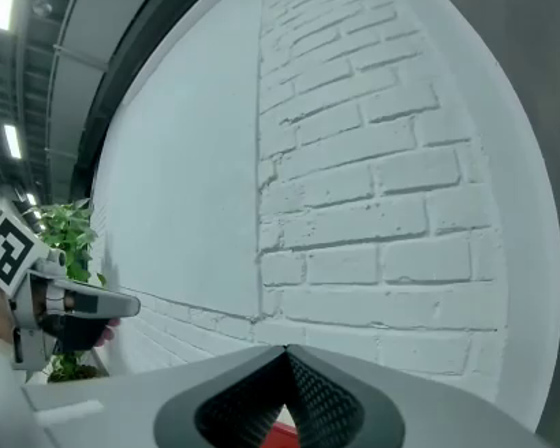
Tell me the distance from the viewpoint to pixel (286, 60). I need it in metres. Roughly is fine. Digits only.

0.42

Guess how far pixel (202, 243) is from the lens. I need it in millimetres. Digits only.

475

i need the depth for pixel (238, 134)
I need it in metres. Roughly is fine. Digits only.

0.46

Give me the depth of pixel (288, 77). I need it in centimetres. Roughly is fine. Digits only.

40

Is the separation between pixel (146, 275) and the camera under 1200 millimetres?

Yes.

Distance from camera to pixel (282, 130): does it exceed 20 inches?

No.

